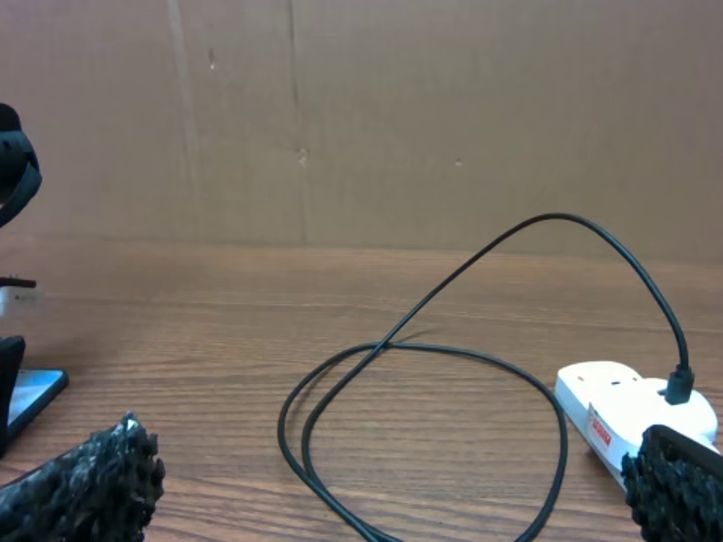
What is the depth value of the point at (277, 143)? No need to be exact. around 604 millimetres
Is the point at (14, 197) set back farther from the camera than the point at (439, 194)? no
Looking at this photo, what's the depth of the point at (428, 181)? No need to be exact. around 593 millimetres
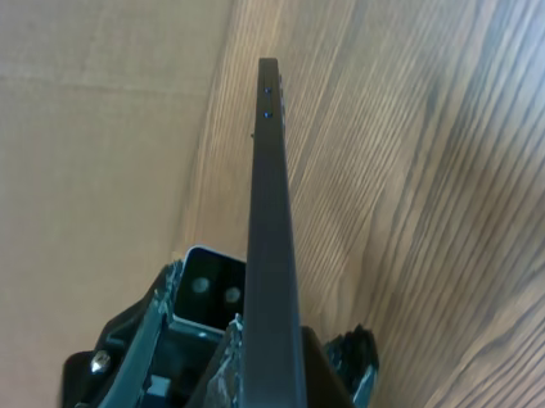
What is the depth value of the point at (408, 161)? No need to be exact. around 320 millimetres
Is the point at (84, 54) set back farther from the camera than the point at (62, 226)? no
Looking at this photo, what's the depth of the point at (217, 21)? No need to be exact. around 449 millimetres
